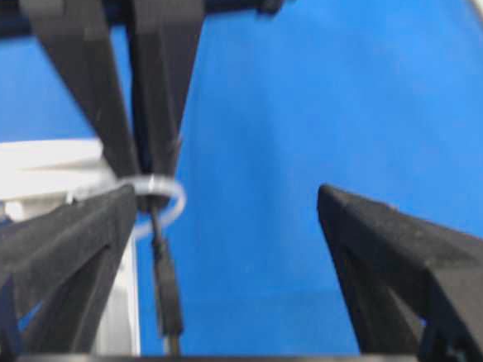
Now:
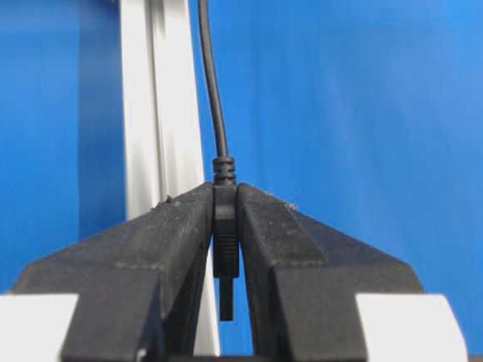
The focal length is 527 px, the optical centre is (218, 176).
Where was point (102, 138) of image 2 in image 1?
out of view
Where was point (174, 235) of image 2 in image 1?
on the gripper
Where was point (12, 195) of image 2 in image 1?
out of view
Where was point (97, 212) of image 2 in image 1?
out of view
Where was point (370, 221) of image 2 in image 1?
out of view
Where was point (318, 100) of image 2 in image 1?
out of view
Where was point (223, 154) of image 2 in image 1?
moved
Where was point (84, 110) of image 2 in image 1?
out of view
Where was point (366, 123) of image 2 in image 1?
out of view
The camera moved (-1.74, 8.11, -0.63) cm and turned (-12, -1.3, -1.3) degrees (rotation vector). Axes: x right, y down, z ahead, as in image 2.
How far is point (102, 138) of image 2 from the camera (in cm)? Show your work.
Match in image 1: out of view, so can't triangulate
Depth by eye ≈ 22.9 cm
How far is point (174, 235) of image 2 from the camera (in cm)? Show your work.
Match in image 1: it moves with the camera, so can't triangulate
Depth by eye ≈ 9.6 cm
